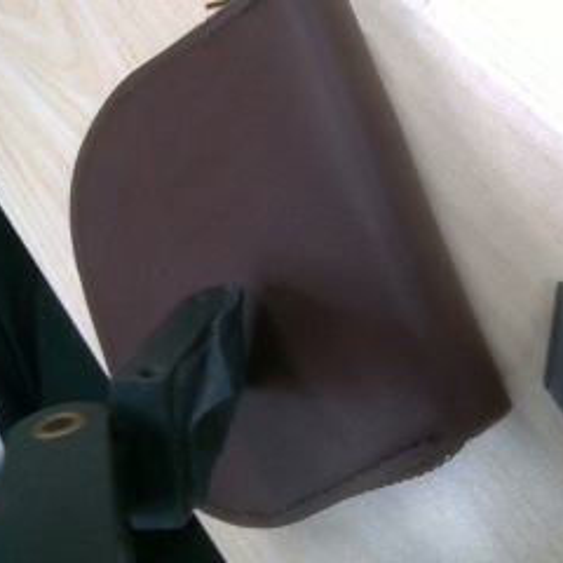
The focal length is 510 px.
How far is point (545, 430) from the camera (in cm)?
12.0
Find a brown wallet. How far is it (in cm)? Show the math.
Position in the image: (247, 184)
Edge pixels: (174, 45), (353, 493)
Span in pixels = √((353 - 174)² + (493 - 45)²) = 482 px
True span ≈ 13.1 cm
Distance = focal length · true span / span in pixels = 510 · 13.1 / 482 = 13.9 cm
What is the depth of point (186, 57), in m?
0.14
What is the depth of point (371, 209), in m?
0.12
